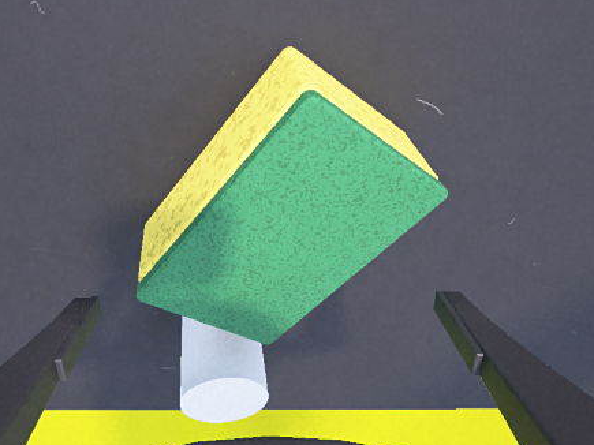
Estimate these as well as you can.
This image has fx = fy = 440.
**Question:** my fingertips and the surface at 380,363, less than 0.1 metres apart? Answer yes or no.
**Answer:** No

**Question:** Tell me the gap between the fingertips and the cylinder at 220,374. I need it in m.
**Answer:** 0.068

**Question:** Left or right of the claw is the surface at 8,284?
**Answer:** left

**Question:** In the wrist camera image, what side-to-side and up-down translation aligns the tool tip with the sponge at 283,205 in m? Count right and up as positive.
**Answer:** (0.005, 0.020)

**Question:** Forward distance along the gripper's axis, fingertips to the sponge at 283,205 in m?
**Answer:** 0.018

